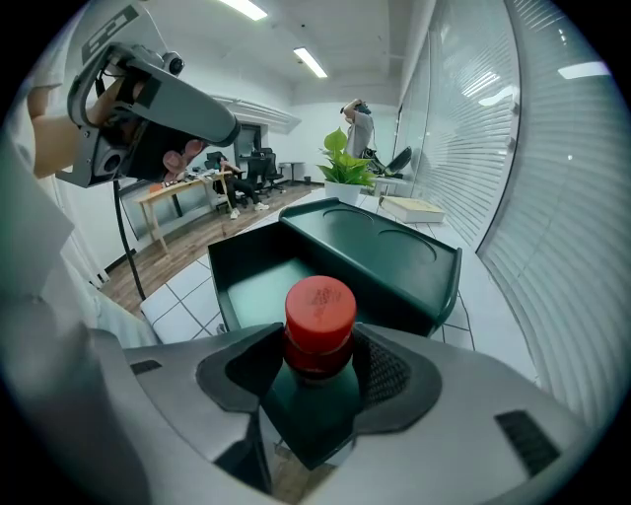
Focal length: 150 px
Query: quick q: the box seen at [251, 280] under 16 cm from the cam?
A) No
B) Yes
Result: A
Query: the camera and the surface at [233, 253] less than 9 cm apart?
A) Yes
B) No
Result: B
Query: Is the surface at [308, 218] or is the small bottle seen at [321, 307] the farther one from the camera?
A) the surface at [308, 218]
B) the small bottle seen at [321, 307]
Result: A
